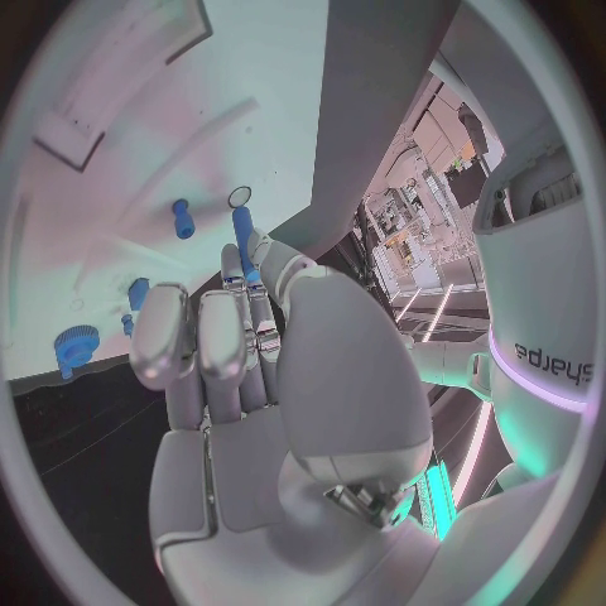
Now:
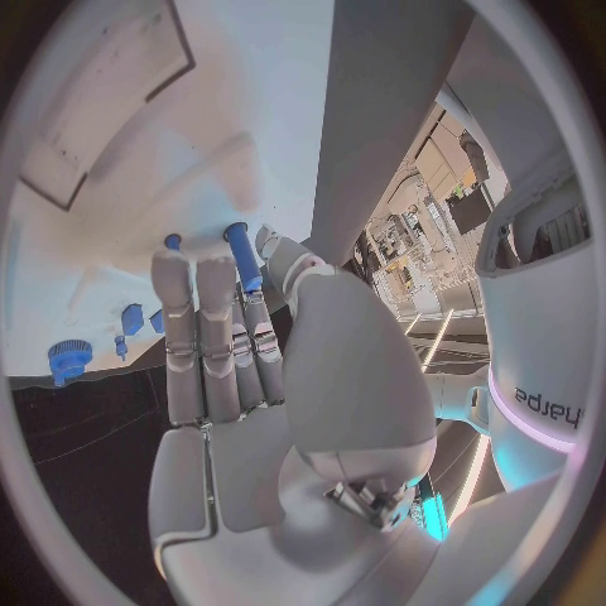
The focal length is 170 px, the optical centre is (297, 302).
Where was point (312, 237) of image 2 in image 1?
[312, 206]
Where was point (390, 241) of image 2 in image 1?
[389, 216]
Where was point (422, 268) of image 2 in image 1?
[421, 242]
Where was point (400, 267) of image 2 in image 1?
[400, 241]
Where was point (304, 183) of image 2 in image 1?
[305, 148]
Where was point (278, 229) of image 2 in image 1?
[280, 195]
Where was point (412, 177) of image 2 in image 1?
[410, 150]
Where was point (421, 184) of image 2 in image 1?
[419, 158]
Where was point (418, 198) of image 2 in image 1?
[417, 172]
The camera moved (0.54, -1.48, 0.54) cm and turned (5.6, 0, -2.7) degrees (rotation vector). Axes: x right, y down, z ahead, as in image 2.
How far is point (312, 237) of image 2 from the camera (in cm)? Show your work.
Same point in image 1: (312, 206)
Lens distortion: too large to triangulate
Estimated depth: about 25.4 cm
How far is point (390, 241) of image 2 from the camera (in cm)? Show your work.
Same point in image 1: (389, 216)
Lens distortion: too large to triangulate
Estimated depth: about 336.3 cm
